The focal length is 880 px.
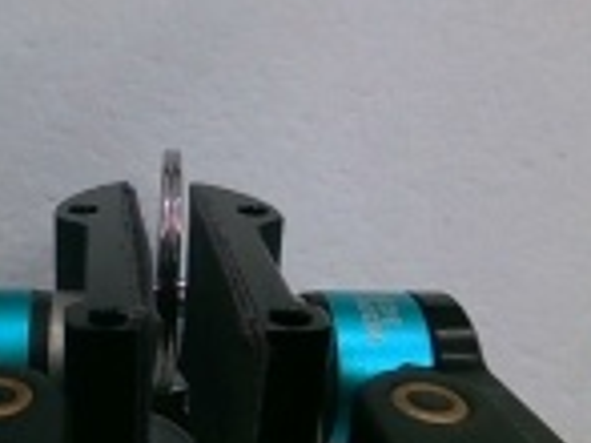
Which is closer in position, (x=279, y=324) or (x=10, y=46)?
(x=279, y=324)

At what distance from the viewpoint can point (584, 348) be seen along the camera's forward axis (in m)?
0.14

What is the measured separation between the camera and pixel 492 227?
5.61 inches

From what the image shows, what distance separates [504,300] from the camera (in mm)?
139

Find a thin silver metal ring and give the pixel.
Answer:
(170,179)

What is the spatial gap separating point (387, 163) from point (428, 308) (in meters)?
0.06

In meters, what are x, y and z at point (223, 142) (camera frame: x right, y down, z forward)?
(-0.011, -0.012, 0.135)

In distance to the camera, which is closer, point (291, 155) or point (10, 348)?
point (10, 348)

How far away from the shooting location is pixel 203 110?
136mm

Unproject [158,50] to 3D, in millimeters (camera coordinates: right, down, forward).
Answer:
(-22, -27, 138)

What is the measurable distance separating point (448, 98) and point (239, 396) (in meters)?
0.08

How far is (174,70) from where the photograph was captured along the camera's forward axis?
0.14 m

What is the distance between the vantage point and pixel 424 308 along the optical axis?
3.45 inches

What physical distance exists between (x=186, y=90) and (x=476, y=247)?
49 millimetres

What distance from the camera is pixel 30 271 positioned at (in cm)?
12.0

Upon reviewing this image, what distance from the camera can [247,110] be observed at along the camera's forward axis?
0.454ft

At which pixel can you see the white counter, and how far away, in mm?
(528,38), 156 mm

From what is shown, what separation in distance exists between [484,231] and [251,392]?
72 millimetres

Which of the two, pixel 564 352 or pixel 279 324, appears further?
pixel 564 352
